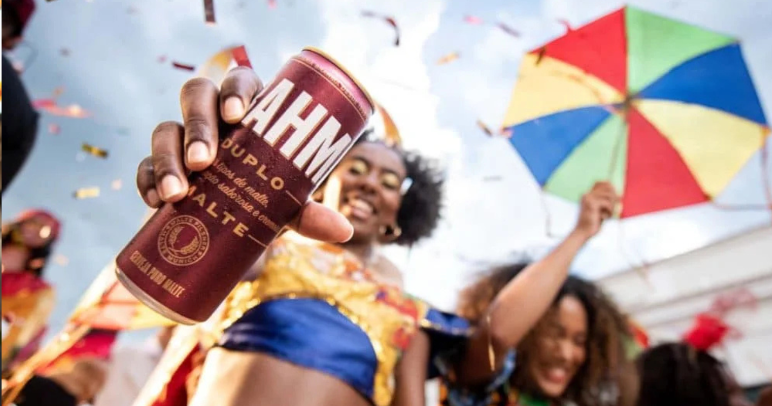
How far is the can top lid @ (344, 71) away from the maroon beer can @ (246, 189)?

It's about 9.0 cm.

How far is the point at (306, 156) away from the point at (162, 296)?

It's about 10.2 cm.

How far is the point at (217, 169) away from the point at (297, 73)?

It's about 6.9 cm.

camera to the can top lid @ (344, 71) distance pls

Somewhere near 38.7 cm.

